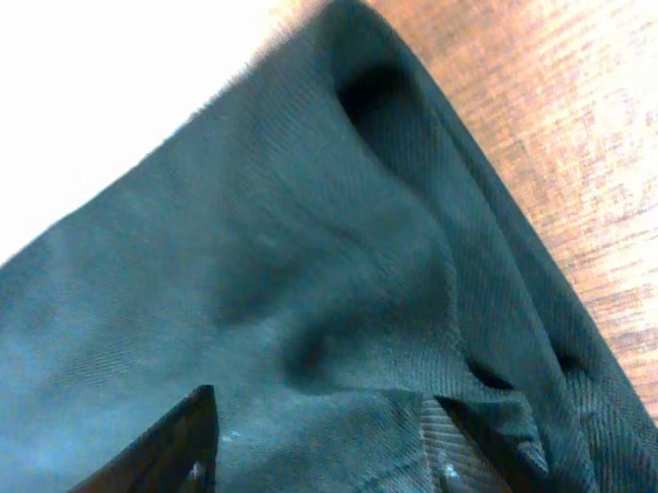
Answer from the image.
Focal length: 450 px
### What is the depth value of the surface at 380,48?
~8.2 cm

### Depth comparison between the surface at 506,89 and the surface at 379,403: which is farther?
the surface at 379,403

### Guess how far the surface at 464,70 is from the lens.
~8.0 cm

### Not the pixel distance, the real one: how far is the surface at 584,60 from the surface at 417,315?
~5.9 cm

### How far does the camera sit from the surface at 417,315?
~10.0 cm

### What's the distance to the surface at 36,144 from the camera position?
~11.4 cm

